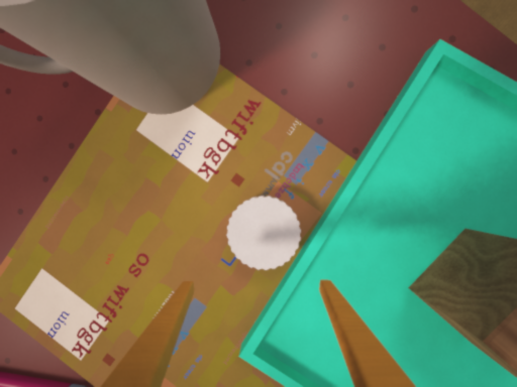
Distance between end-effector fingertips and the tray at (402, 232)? approximately 11.5cm
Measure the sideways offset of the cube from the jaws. right by 11.7cm
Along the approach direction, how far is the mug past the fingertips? approximately 2.2cm
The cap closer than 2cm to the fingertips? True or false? false
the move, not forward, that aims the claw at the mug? left by 5.8cm, up by 10.6cm
